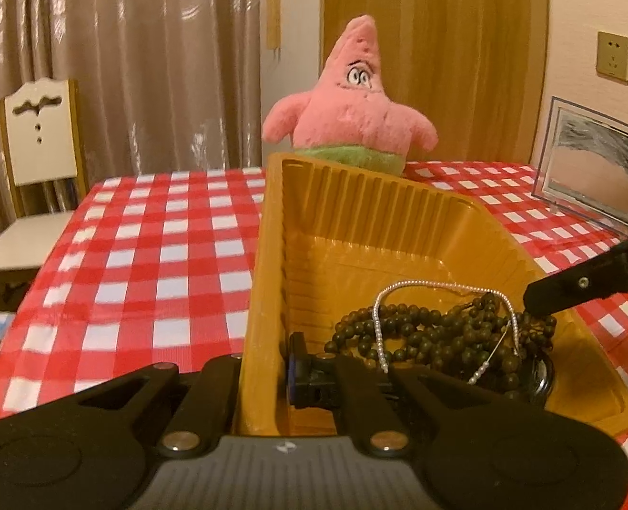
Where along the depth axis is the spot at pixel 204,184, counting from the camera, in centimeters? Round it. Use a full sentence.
The range from the camera to the spot at pixel 204,184 is 47 cm.
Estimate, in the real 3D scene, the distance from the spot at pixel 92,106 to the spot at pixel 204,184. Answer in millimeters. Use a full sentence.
The estimated distance from the spot at pixel 204,184 to the spot at pixel 92,106 is 1017 mm.
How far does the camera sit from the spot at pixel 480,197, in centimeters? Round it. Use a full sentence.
Relative to the camera, the spot at pixel 480,197 sits at a depth of 49 cm.
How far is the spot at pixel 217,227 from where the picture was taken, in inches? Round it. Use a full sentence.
The spot at pixel 217,227 has a depth from the camera of 15 in.
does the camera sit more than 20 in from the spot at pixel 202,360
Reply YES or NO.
NO
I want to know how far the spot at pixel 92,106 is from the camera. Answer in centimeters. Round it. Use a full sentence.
The spot at pixel 92,106 sits 107 cm from the camera.
